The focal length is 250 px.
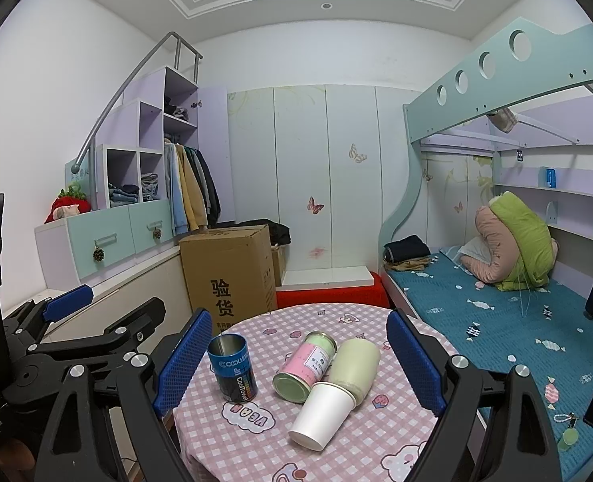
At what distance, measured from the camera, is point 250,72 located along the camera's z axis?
1.658 metres

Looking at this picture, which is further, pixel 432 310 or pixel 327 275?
pixel 327 275

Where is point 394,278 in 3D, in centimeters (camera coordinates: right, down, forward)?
(65.8, 25.3, 155.5)

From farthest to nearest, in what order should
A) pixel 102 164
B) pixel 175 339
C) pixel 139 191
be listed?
pixel 139 191 → pixel 102 164 → pixel 175 339

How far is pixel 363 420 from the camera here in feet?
0.955

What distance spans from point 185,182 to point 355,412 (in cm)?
145.1

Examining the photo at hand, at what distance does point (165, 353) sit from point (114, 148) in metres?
1.206

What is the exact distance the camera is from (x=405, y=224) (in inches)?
71.65

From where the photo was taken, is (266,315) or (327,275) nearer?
(266,315)

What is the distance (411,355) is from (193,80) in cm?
234.1

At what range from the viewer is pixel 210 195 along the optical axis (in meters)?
1.681

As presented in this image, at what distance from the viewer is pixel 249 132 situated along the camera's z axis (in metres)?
1.765

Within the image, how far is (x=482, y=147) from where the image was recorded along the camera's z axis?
5.170ft

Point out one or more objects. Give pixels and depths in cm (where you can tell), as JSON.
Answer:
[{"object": "pink tin", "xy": [304, 368], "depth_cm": 35.2}, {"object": "cream cup", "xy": [356, 366], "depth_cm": 34.1}, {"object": "blue tumbler", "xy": [233, 368], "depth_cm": 32.8}, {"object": "carton", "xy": [229, 270], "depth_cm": 122.5}, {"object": "bed", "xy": [498, 316], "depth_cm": 85.3}, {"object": "table", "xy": [227, 456]}]

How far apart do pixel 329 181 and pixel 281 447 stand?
1.744m

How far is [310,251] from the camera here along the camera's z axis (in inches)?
76.08

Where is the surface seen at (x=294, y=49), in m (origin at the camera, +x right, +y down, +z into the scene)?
(-0.022, -1.590, 1.596)

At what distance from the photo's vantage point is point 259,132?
5.780 ft
